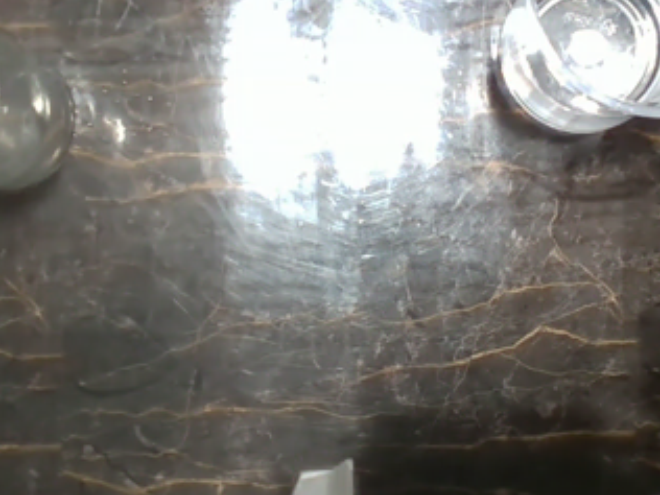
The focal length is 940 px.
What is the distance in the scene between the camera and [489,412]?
1.387ft

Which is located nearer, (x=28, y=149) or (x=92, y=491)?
(x=28, y=149)

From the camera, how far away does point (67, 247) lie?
0.43 m

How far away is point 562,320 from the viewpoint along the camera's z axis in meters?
0.42

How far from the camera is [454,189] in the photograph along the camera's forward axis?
0.42 metres

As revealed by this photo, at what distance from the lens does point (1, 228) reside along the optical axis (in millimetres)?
430

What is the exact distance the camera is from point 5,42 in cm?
38.4

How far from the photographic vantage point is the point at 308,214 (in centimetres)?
42.5

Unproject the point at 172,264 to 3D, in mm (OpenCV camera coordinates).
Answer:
(-71, 8, 428)

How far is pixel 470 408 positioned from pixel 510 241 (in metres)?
0.08

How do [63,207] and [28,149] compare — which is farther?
[63,207]

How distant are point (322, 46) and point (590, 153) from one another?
5.06 inches

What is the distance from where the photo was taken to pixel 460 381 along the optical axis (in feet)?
1.39

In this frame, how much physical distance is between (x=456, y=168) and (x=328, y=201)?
0.06 m

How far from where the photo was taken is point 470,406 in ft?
1.39

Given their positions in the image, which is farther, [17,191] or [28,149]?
[17,191]

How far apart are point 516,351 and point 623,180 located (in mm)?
90

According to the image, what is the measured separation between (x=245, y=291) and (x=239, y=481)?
0.282 feet

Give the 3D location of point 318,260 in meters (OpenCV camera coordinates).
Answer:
(-0.005, 0.006, 0.425)

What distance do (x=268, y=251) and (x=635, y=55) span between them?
0.602 ft

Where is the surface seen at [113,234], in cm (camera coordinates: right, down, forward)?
(-9.7, -0.6, 42.9)
